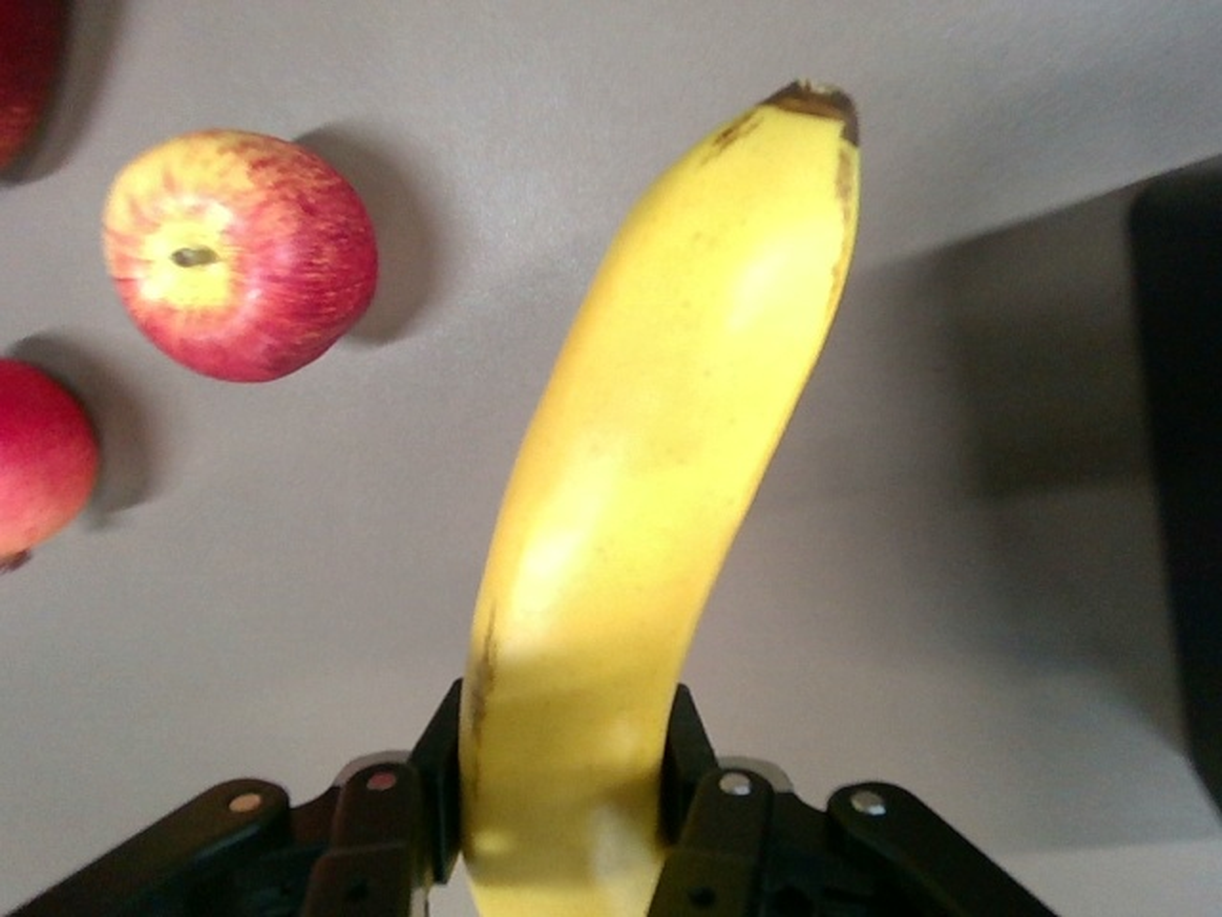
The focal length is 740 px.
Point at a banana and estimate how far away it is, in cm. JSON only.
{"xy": [694, 342], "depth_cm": 9.9}
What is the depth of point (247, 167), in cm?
20.4
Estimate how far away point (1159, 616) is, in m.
0.259
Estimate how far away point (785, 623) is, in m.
0.288
